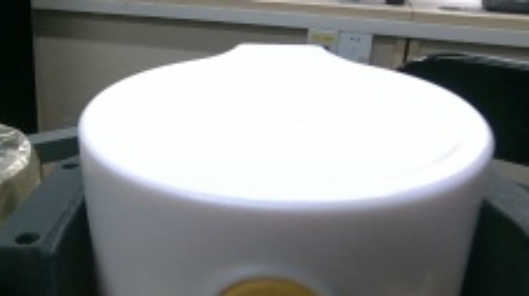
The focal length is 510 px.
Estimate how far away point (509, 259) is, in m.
0.076
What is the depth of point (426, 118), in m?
0.077
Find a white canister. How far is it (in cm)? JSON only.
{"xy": [285, 163], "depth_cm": 6.5}
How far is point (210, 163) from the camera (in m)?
0.065
